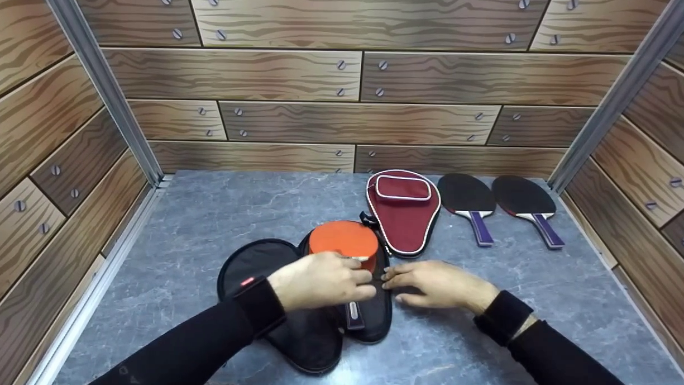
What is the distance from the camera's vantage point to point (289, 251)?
0.662 meters

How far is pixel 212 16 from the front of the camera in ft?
1.980

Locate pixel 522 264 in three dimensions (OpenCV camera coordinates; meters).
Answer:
(0.413, 0.163, 0.716)

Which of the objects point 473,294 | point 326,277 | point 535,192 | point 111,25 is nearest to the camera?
point 326,277

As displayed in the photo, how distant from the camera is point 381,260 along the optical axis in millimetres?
694

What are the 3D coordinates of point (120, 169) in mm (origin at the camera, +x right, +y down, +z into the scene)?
(-578, -60, 769)

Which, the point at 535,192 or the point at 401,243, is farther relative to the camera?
the point at 535,192

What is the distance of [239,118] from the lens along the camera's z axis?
0.775 meters

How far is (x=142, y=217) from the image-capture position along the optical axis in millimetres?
780

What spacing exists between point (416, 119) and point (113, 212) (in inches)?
31.82

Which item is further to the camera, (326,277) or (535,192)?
(535,192)

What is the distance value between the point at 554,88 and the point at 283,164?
28.10 inches

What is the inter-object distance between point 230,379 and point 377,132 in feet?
2.070

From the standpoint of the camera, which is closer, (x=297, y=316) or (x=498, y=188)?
(x=297, y=316)

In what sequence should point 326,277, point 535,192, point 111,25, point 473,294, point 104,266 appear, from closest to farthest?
point 326,277 → point 473,294 → point 111,25 → point 104,266 → point 535,192

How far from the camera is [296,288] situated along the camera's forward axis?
441 mm

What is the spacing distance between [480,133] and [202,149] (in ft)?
2.512

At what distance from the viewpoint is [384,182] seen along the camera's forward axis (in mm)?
813

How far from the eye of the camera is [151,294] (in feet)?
2.063

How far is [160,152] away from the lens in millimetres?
850

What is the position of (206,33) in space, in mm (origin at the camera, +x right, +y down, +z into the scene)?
(-289, -338, 626)

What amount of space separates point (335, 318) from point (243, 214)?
36.3cm

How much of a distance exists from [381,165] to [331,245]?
0.330 m
